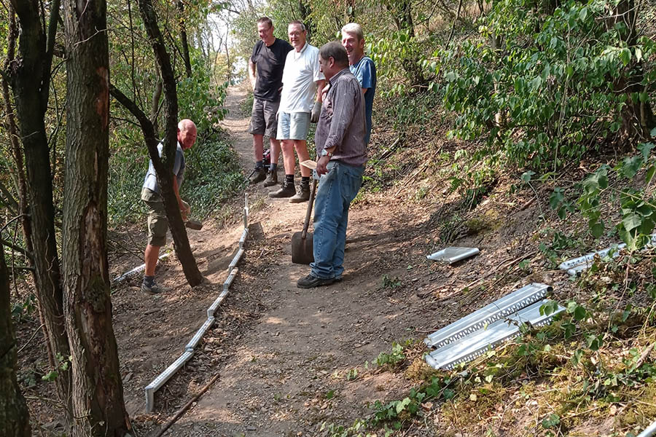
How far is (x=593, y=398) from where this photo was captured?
2.69 m

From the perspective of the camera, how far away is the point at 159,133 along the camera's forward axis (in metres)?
8.48

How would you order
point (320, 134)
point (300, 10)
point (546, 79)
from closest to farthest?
point (546, 79)
point (320, 134)
point (300, 10)

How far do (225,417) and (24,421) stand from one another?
4.65ft

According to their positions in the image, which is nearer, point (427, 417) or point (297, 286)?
point (427, 417)

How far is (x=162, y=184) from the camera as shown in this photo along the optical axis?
5480 millimetres

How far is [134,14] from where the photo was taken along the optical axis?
7.38 metres

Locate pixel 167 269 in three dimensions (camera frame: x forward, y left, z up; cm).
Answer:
(729, 217, -68)

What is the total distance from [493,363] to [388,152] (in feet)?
22.3

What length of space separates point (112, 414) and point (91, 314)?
67cm

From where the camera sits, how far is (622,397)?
2611 millimetres

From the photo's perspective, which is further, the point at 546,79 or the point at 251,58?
the point at 251,58

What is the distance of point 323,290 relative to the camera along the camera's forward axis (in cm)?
539

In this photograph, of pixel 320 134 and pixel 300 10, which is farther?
pixel 300 10

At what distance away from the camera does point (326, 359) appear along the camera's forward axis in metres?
4.13

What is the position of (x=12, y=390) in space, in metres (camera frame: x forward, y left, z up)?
(2.53, 1.48, -0.80)

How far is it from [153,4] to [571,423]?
577cm

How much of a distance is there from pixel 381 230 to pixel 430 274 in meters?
1.74

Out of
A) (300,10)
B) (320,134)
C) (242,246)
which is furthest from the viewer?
(300,10)

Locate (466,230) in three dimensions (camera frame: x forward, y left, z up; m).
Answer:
(5.67, -1.45, -0.13)

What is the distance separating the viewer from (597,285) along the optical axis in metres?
3.51

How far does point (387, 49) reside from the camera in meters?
5.91

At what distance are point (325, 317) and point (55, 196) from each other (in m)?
4.11
